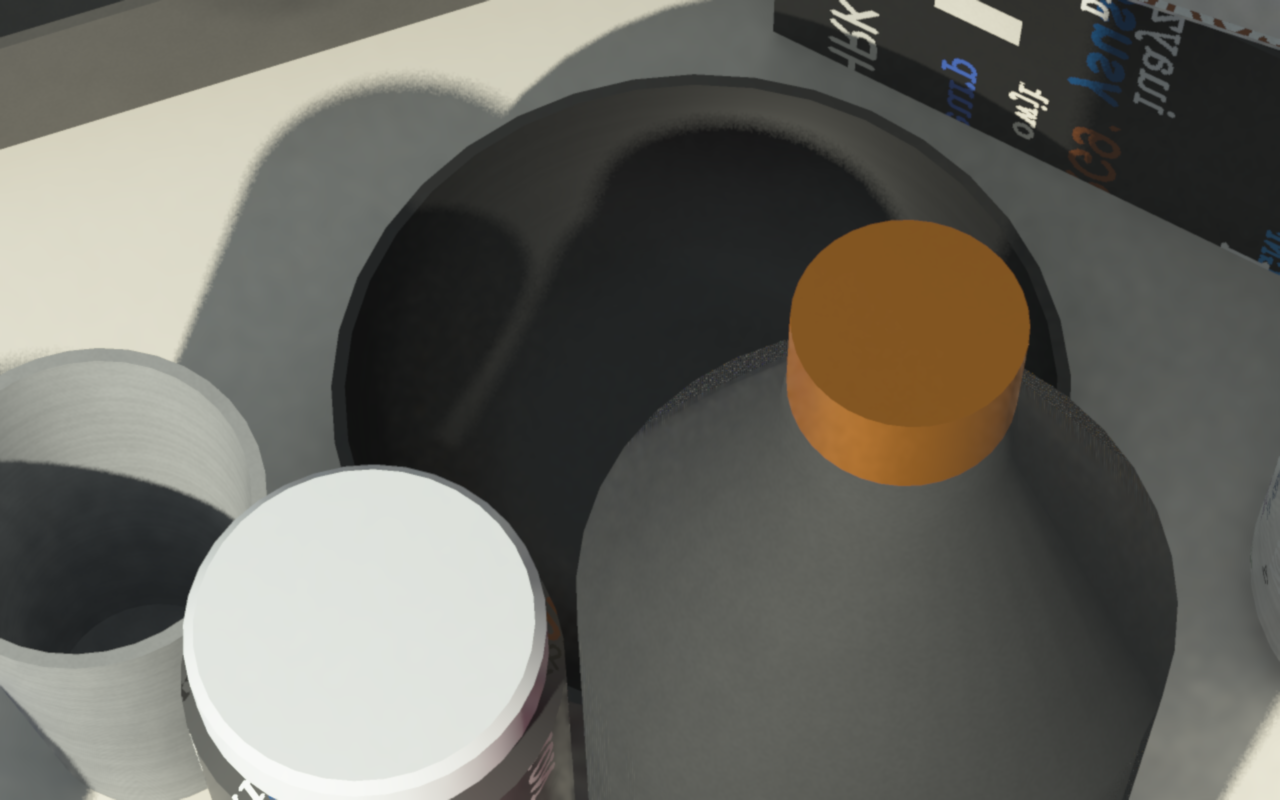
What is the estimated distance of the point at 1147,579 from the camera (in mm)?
465

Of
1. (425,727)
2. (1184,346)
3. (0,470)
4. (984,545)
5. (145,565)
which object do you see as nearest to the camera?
(984,545)

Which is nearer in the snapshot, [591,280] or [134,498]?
[134,498]

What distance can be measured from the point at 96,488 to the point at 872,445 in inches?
12.49

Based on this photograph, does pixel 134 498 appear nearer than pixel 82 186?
Yes

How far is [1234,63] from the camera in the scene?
2.346 ft

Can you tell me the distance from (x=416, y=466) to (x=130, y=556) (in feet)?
0.219

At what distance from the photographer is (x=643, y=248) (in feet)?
2.516

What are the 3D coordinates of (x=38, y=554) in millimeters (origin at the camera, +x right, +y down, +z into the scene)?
(-128, 33, 694)

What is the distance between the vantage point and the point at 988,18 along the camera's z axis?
2.466 feet

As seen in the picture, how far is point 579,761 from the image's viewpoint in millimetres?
714

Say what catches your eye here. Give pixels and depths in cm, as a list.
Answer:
- cup (112, 554): 71.0 cm

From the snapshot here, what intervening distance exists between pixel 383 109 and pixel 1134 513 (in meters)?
0.366

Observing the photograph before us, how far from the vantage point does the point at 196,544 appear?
70.3cm

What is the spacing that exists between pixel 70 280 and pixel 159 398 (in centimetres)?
12.3

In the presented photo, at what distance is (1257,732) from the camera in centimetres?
71.6

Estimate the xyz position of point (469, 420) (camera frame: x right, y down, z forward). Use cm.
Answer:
(-3.9, 0.5, 74.5)

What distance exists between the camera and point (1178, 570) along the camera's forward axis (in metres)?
0.735
